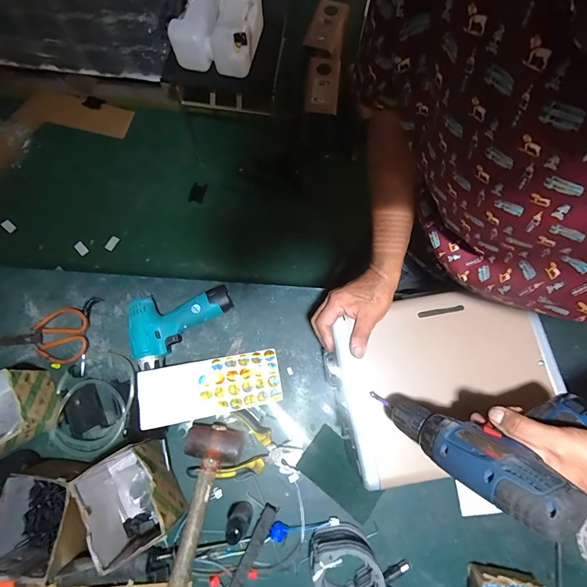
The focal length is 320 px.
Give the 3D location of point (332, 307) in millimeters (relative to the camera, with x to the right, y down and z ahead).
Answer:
(59, 21, 478)

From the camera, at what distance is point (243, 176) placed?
1523mm

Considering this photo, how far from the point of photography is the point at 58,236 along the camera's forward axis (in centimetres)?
141.2

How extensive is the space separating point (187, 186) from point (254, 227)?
361 mm

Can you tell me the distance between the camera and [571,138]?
0.174m

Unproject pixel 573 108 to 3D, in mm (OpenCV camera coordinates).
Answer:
(147, -97, 169)

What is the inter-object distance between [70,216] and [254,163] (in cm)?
88.2

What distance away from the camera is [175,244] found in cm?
145.3

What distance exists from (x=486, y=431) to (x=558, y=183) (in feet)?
0.880

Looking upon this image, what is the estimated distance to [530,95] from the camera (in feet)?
0.571

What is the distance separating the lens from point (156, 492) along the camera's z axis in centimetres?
49.9

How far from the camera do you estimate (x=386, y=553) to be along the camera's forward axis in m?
0.547

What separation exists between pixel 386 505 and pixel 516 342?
352mm

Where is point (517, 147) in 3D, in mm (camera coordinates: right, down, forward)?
(139, -90, 199)

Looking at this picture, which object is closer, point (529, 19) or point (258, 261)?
point (529, 19)

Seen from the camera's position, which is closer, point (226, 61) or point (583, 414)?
point (583, 414)

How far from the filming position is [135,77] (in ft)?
4.848

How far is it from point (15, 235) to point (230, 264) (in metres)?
0.941

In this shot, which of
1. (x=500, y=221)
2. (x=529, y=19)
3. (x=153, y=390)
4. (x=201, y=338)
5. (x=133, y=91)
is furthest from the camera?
(x=133, y=91)

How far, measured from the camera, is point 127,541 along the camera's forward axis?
53.4 centimetres

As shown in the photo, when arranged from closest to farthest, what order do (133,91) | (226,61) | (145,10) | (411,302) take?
(411,302) → (226,61) → (145,10) → (133,91)

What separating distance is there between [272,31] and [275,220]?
70.9 centimetres
